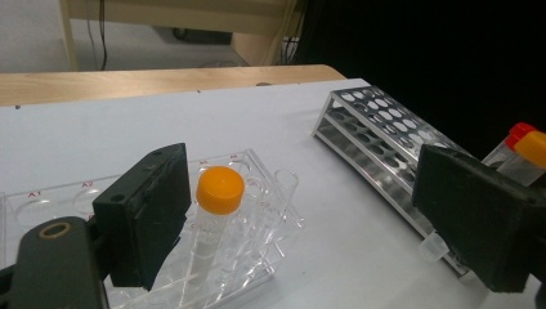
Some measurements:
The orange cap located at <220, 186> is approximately 0.02 metres in width.
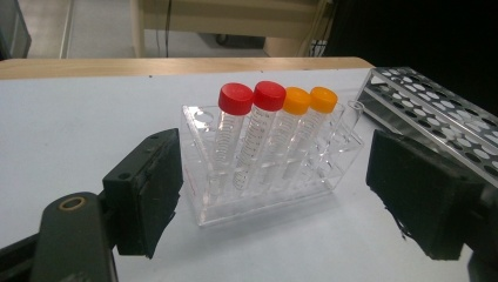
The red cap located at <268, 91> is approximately 0.02 metres in width.
